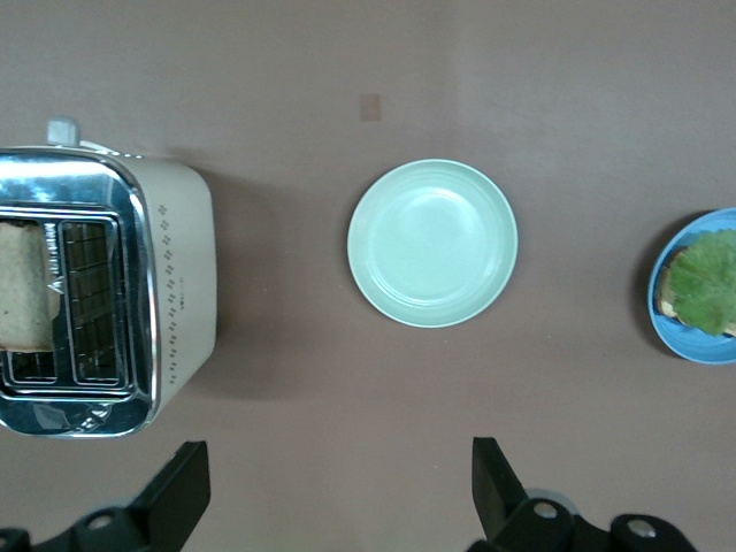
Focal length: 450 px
The toaster at (121, 224) and the plate at (432, 236), which one is more close to the robot fingers?

toaster

I'm trying to aim at the tan bread slice at (29, 309) — tell me the sideways and up/down shift. Use metres.

0.270 to the left, 0.021 up

What is the projected distance from the fingertips to the tan bread slice at (29, 309) along the approach direction, in metres? Number only.

0.199

